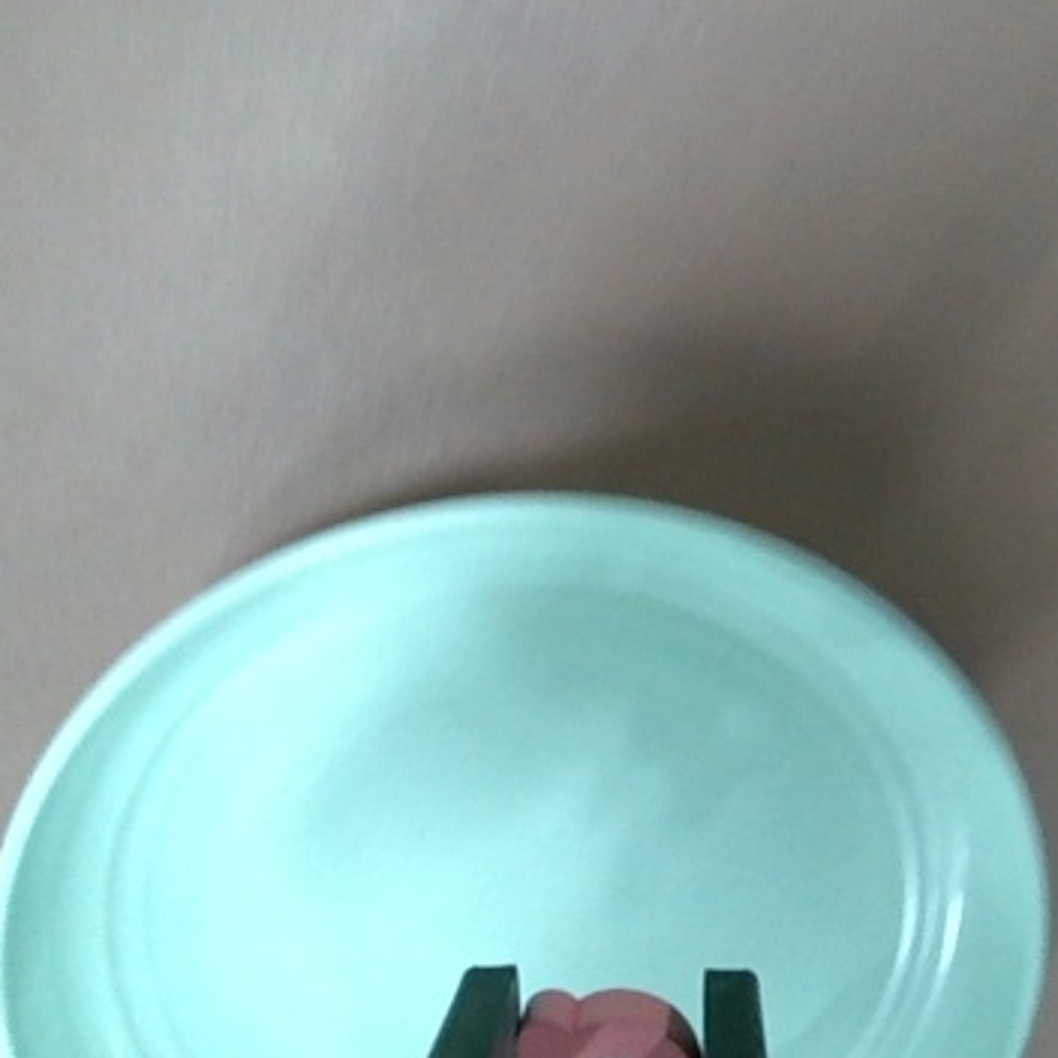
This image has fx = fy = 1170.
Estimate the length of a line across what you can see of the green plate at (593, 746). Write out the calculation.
Actual span ~ 17.9 cm
Edges: (7, 839), (1032, 820)
Span in the image = sqrt((1032 - 7)**2 + (839 - 820)**2) = 1025 px
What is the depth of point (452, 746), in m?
0.224
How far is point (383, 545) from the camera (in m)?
0.191
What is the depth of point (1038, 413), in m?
0.224
